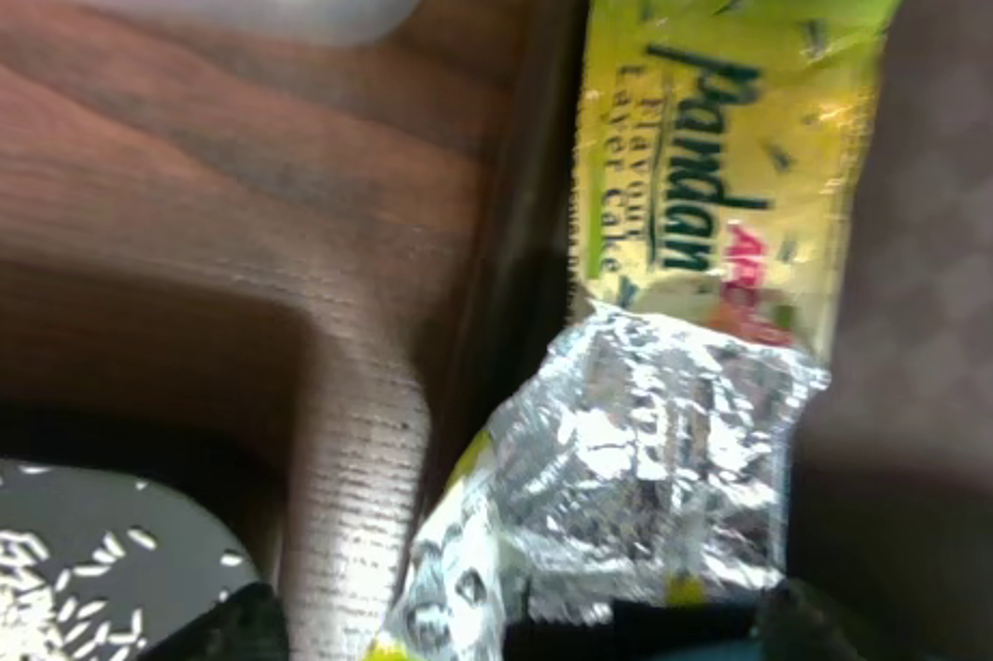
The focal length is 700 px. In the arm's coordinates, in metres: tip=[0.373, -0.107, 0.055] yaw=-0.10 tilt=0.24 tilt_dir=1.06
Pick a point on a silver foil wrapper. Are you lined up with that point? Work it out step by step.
Silver foil wrapper: pixel (614, 498)
Spot straight below the gripper: (497, 527)
Error right in the picture: about 0.024 m
Error up in the picture: about -0.002 m
Picture right, in the arm's axes = (cos(yaw), sin(yaw)) = (cos(-0.10), sin(-0.10)) = (0.995, -0.100)
Picture up, in the arm's axes = (-sin(yaw), cos(yaw)) = (0.100, 0.995)
Move = error right * picture right + error up * picture up = 0.024 * (0.995, -0.100) + (-0.002) * (0.100, 0.995) = (0.024, -0.004) m
Target = tip + move = (0.373, -0.107) + (0.024, -0.004) = (0.397, -0.111) m
Distance to move = sqrt(0.024^2 + (-0.004)^2) = 0.024 m
Lined up (within 0.02 m)? 0.024 >= 0.02, so no
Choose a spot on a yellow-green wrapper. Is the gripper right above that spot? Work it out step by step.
Yellow-green wrapper: pixel (731, 65)
Spot straight below the gripper: (497, 527)
Error right in the picture: about 0.039 m
Error up in the picture: about 0.077 m
Picture right, in the arm's axes = (cos(yaw), sin(yaw)) = (cos(-0.10), sin(-0.10)) = (0.995, -0.100)
Picture up, in the arm's axes = (-sin(yaw), cos(yaw)) = (0.100, 0.995)
Move = error right * picture right + error up * picture up = 0.039 * (0.995, -0.100) + 0.077 * (0.100, 0.995) = (0.047, 0.073) m
Target = tip + move = (0.373, -0.107) + (0.047, 0.073) = (0.420, -0.034) m
Distance to move = sqrt(0.047^2 + 0.073^2) = 0.087 m
Lined up (within 0.02 m)? 0.087 >= 0.02, so no
